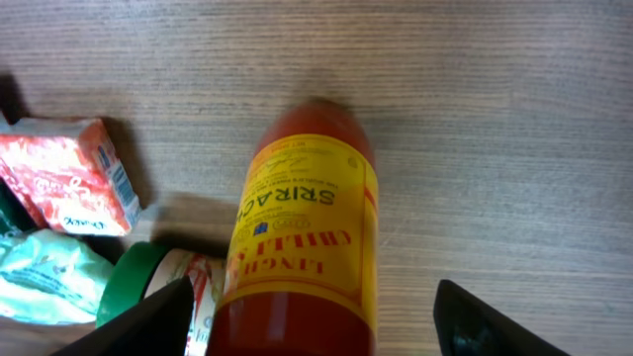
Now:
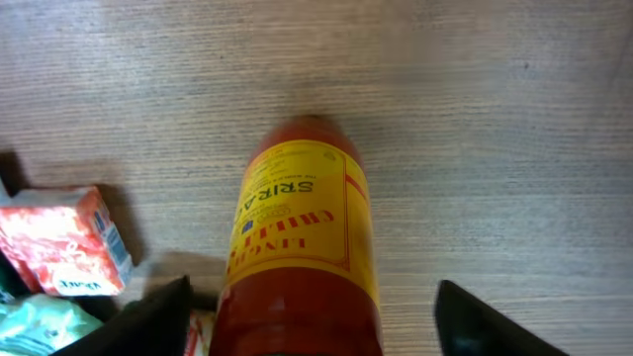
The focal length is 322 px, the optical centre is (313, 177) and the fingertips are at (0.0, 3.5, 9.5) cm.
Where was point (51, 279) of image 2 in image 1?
[57, 215]
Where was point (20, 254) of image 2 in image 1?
[23, 187]
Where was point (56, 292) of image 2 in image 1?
[62, 228]
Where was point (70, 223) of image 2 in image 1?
[73, 157]
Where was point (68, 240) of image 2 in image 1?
[71, 175]
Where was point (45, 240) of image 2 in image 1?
[46, 173]
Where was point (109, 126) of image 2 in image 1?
[112, 49]
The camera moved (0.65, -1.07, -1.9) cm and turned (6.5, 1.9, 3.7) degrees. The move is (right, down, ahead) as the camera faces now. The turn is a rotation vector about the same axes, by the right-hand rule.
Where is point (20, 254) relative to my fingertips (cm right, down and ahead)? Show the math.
Same point in image 1: (23, 187)
Lens distortion: small
With the camera's turn undone = (23, 187) rotated by (-6.5, -1.9, -3.7) degrees = (1, 245)
Shift in x = 1 − 20 = -19 px
Pixels from centre = 1 − 313 = -312 px
Depth = (focal length × move right − pixels from centre × move ahead) / shift = (322 × 0.65 − (-312) × (-1.9)) / (-19) = (209.3 − 592.8) / (-19) = -383.5 / (-19) = 20.2 cm
Right of the camera ≈ -18.6 cm
Down from the camera ≈ 4.9 cm
Offset = (right, down, depth) − fingertips = (-18.6, 4.9, 20.2) − (0.0, 3.5, 9.5) = (-18.6, 1.4, 10.7) cm
Is that point where the fingertips would close? no
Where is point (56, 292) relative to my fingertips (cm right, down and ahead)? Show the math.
Same point in image 1: (62, 228)
Lens distortion: small
With the camera's turn undone = (62, 228) rotated by (-6.5, -1.9, -3.7) degrees = (42, 286)
Shift in x = 42 − 56 = -14 px
Pixels from centre = 42 − 313 = -271 px
Depth = (focal length × move right − pixels from centre × move ahead) / shift = (322 × 0.65 − (-271) × (-1.9)) / (-14) = (209.3 − 514.9) / (-14) = -305.6 / (-14) = 21.8 cm
Right of the camera ≈ -17.6 cm
Down from the camera ≈ 7.9 cm
Offset = (right, down, depth) − fingertips = (-17.6, 7.9, 21.8) − (0.0, 3.5, 9.5) = (-17.6, 4.4, 12.3) cm
Is that point where the fingertips would close? no
